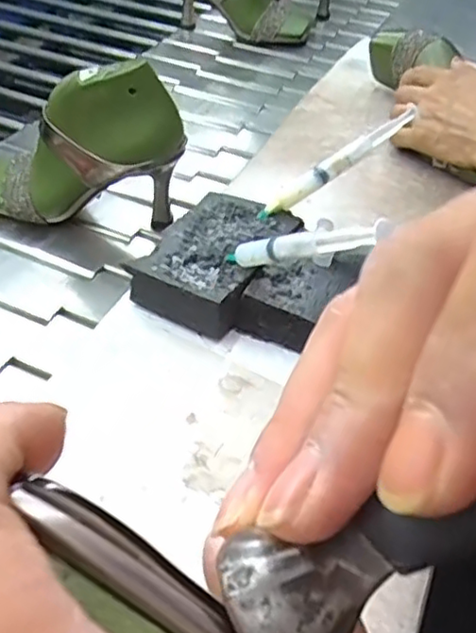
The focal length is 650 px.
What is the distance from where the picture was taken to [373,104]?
2.487ft

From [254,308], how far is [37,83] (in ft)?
1.954

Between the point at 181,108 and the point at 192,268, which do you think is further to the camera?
the point at 181,108

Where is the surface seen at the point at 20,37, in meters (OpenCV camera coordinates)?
(-0.332, -0.426, 0.987)

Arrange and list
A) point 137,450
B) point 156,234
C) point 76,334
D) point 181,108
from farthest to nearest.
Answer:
point 181,108, point 156,234, point 76,334, point 137,450

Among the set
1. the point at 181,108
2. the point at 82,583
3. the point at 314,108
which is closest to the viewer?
the point at 82,583

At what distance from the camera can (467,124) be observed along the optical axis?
0.601 m

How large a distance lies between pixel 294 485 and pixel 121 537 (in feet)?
0.102

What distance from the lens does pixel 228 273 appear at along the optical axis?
1.496ft

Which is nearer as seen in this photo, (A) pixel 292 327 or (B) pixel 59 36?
(A) pixel 292 327

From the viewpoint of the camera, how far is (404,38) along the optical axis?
71.4 centimetres

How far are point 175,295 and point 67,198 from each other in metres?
0.213

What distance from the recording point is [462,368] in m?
0.092

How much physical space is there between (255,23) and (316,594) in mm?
1021

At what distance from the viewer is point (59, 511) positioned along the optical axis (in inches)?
4.31

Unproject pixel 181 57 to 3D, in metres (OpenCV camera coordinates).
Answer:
(-0.085, -0.392, 0.984)

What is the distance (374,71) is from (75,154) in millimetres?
396

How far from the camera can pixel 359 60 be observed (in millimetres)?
835

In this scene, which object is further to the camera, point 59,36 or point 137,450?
point 59,36

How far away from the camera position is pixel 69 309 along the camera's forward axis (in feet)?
1.778

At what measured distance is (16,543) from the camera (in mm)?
96

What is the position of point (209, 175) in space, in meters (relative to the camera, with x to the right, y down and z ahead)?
(-0.032, -0.154, 0.713)

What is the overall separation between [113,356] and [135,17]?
0.800m
